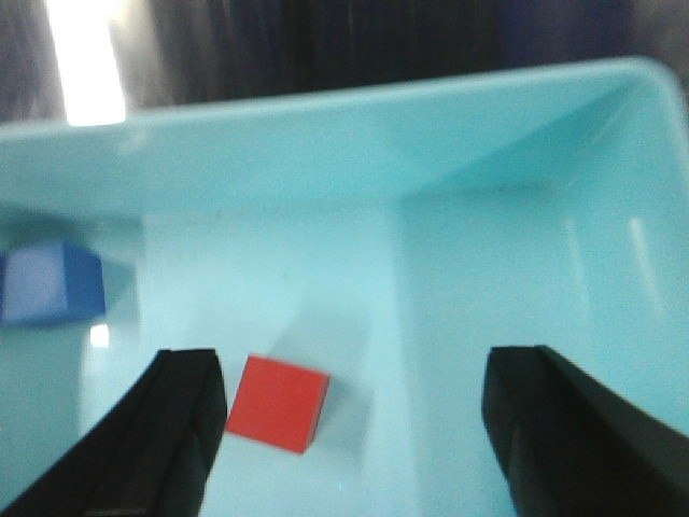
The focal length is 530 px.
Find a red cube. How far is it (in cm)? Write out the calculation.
Position in the image: (281, 395)
Edges: (238, 390), (319, 415)
Size in pixels = √((319 − 238)² + (415 − 390)²) = 85 px
Actual size ≈ 3.8 cm
Distance from the camera = focal length × actual size ÷ size in pixels = 530 × 3.8 ÷ 85 = 23.7 cm
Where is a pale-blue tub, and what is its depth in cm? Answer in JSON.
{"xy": [371, 236], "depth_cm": 28.6}
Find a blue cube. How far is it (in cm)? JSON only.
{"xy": [54, 277], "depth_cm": 25.5}
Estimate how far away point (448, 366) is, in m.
0.266
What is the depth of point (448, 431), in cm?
25.9
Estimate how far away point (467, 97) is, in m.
0.203
